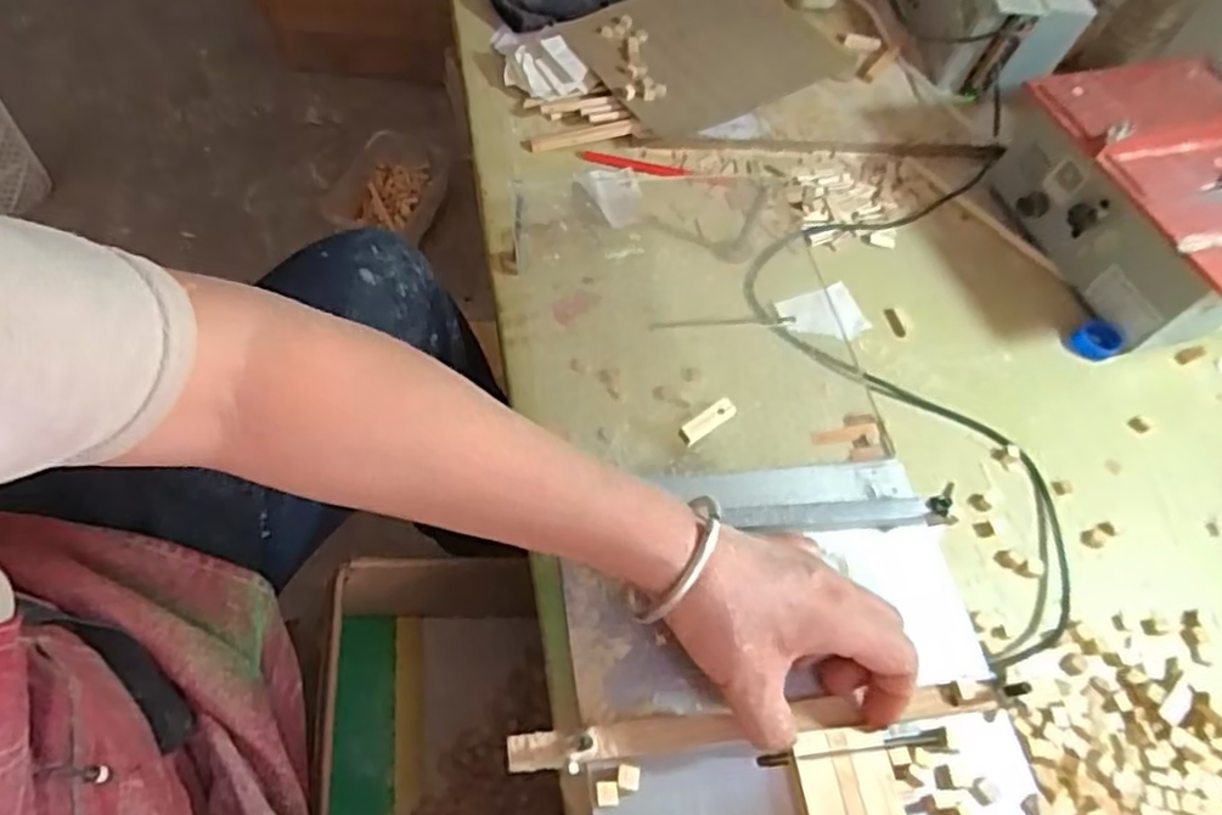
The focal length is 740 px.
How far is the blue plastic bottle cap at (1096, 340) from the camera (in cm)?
65.1
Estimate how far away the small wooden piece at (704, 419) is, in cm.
48.1
